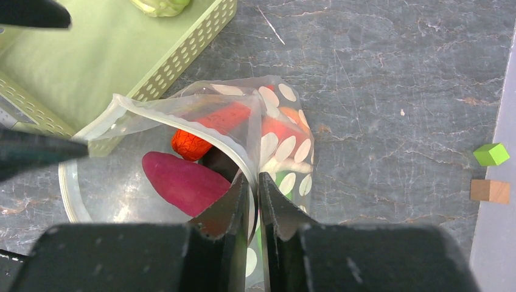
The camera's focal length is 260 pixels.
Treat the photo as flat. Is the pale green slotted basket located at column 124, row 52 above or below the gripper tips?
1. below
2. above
2.
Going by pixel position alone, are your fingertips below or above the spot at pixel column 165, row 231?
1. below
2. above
2.
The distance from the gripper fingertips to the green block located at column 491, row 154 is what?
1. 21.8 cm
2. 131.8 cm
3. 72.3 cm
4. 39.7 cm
4.
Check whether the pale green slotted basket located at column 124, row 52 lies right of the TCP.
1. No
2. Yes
1.
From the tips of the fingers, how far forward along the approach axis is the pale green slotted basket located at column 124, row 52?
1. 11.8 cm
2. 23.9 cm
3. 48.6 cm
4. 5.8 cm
2.
